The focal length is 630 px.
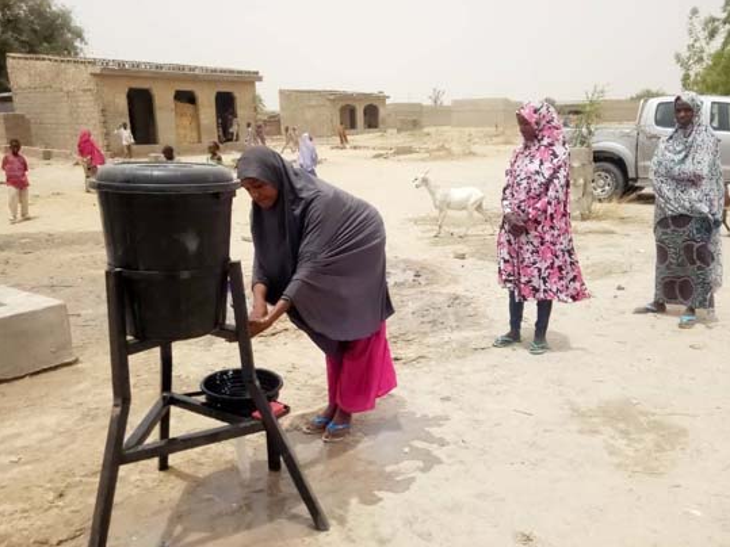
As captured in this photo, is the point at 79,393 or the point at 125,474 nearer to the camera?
the point at 125,474

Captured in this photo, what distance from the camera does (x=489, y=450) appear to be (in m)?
3.09

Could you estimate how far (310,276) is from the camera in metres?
2.66

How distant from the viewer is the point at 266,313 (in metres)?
2.73

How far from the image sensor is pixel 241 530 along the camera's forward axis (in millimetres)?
2512

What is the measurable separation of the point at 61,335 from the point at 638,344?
4.01 metres

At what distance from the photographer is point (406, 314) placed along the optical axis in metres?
5.29

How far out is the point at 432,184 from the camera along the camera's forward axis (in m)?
9.11

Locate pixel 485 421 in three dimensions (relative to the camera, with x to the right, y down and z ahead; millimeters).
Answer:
(657, 808, 3390)

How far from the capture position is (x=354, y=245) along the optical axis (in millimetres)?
2802

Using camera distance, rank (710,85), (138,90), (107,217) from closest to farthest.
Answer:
(107,217), (710,85), (138,90)

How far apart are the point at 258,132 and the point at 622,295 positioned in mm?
18242

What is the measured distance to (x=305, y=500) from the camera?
8.14 ft

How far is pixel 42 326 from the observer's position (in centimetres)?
415

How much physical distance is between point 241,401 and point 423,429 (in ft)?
3.60

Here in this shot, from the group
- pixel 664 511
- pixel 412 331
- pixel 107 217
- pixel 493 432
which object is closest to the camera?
pixel 107 217

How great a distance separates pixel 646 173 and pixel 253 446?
930 cm

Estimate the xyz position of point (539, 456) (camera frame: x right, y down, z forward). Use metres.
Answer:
(0.85, 0.89, 3.01)

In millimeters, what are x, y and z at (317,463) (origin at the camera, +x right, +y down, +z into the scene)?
(-229, 920, 3028)

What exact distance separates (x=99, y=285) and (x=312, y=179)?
4430 millimetres

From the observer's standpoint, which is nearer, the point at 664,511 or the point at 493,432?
the point at 664,511

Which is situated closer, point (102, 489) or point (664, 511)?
point (102, 489)

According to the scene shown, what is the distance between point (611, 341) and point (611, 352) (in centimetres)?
24
